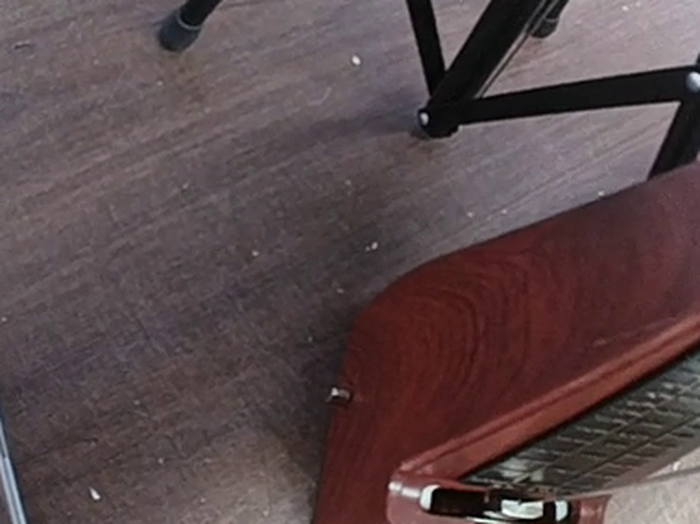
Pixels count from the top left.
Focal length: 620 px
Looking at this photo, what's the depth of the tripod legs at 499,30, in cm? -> 24.6
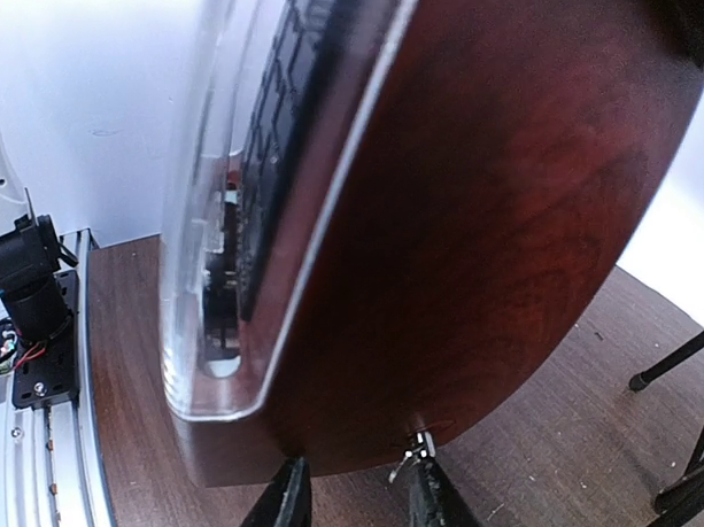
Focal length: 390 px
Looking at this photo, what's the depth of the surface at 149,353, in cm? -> 32.5
